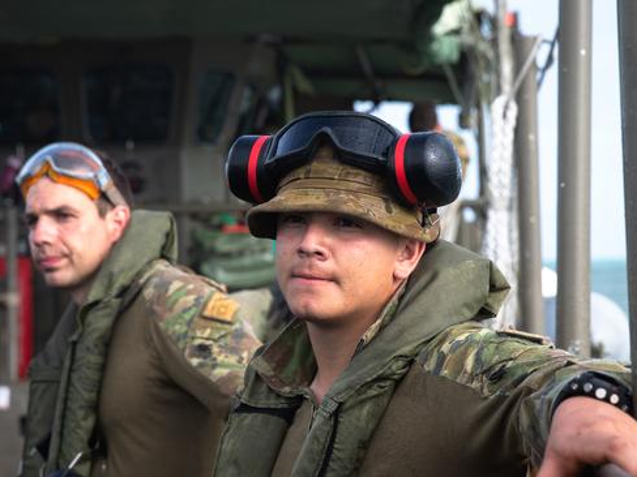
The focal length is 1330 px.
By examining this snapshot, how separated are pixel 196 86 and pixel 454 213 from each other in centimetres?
514

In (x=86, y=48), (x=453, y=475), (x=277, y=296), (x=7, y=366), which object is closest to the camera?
(x=453, y=475)

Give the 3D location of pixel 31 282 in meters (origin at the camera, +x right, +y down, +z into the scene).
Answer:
(-2.61, 0.40, 12.09)

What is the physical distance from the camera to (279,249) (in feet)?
9.68

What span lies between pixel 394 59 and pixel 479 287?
11.1 metres

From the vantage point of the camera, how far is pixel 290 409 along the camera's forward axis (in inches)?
121

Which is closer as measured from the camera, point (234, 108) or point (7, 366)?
point (7, 366)

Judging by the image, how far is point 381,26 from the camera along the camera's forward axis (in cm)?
1083

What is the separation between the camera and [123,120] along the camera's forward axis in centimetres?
1270

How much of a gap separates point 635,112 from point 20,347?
9.88 metres

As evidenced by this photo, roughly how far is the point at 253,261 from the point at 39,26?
2.66 meters

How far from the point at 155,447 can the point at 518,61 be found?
2324 millimetres

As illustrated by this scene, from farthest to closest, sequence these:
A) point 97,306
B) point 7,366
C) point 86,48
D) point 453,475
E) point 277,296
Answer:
point 86,48 > point 7,366 > point 277,296 > point 97,306 > point 453,475

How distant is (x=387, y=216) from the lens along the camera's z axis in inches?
110

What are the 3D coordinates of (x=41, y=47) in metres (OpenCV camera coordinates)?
(-2.60, -1.79, 12.45)

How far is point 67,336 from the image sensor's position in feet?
16.3

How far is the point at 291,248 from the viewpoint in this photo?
2910mm

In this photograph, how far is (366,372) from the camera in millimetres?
2678

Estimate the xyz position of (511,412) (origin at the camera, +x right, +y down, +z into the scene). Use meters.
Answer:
(0.34, 0.30, 2.31)

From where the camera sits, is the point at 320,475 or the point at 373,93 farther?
the point at 373,93

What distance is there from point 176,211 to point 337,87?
3.50 metres

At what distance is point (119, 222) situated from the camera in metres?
5.08

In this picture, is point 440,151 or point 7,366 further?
point 7,366
